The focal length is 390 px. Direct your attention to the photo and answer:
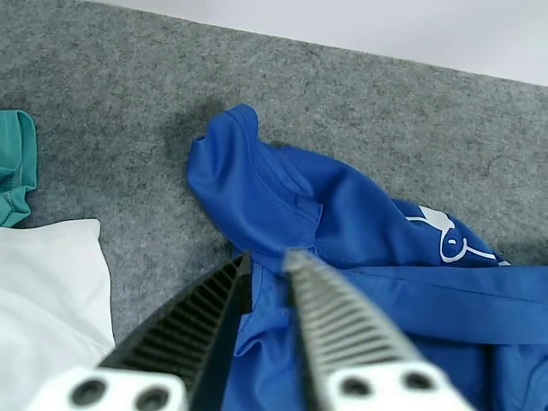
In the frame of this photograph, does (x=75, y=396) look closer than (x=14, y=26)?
Yes

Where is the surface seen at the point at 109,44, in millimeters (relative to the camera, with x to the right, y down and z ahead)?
(-121, -119, 297)

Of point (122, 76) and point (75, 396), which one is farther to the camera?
point (122, 76)

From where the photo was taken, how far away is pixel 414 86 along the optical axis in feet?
1.022

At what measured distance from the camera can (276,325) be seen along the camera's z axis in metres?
0.249

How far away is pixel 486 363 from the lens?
262 mm

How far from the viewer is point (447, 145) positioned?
30.6 cm

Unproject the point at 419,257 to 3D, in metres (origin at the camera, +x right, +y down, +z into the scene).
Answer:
(0.106, 0.039, 0.273)

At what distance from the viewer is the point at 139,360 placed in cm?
8.3

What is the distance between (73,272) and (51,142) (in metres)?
0.097

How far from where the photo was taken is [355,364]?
0.080 meters

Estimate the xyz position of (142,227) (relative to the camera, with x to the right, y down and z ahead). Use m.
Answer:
(-0.091, 0.019, 0.282)

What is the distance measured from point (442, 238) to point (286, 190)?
0.117 meters

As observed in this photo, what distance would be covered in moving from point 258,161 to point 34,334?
179mm

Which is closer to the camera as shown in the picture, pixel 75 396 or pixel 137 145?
pixel 75 396

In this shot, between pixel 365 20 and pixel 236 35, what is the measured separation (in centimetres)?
10.0

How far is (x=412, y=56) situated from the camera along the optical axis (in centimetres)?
32.1

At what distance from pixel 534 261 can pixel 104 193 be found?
0.324m

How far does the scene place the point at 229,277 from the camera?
0.390 ft

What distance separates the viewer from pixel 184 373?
0.266ft

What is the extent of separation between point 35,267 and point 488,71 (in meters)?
0.376
